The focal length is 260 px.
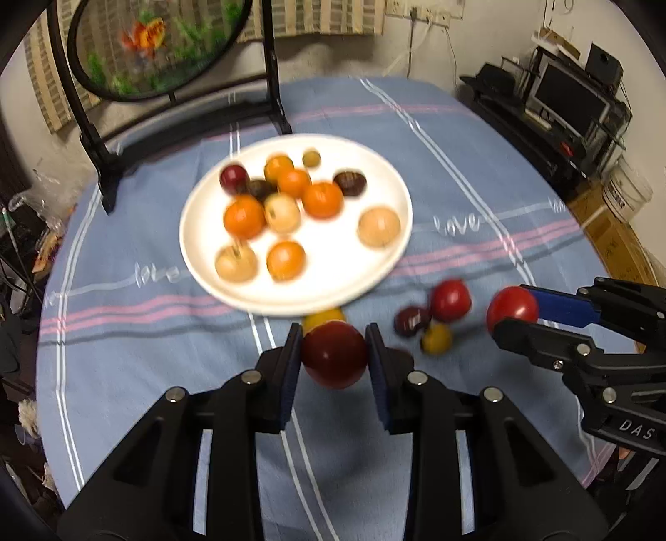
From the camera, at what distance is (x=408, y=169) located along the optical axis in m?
0.33

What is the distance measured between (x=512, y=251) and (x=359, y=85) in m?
0.47

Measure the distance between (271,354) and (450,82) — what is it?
1.46 m

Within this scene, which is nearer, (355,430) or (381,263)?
(355,430)

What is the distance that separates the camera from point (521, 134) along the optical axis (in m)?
0.74

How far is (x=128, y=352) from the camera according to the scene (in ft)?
0.63

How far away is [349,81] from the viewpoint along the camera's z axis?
1.596 ft

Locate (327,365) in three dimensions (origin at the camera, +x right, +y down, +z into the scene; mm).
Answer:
(-2, 43, 103)

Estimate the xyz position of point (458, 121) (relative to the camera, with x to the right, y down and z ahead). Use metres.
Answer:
(0.252, -0.287, 0.411)

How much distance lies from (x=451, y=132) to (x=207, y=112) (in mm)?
432

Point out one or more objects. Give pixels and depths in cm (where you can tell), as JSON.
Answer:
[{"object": "dark red fruit", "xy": [334, 354], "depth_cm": 10.4}, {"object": "black stand", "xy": [154, 50]}, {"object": "cloth", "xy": [145, 354], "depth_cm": 19.5}, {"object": "white plate", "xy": [200, 246], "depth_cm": 24.6}]

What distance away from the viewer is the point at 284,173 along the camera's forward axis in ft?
0.92

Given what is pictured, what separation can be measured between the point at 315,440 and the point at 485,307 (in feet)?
0.69

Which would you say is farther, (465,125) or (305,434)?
(465,125)

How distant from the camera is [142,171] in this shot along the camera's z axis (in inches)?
13.63

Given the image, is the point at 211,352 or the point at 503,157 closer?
the point at 211,352

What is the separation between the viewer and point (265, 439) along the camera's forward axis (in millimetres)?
169

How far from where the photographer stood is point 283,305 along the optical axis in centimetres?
21.2
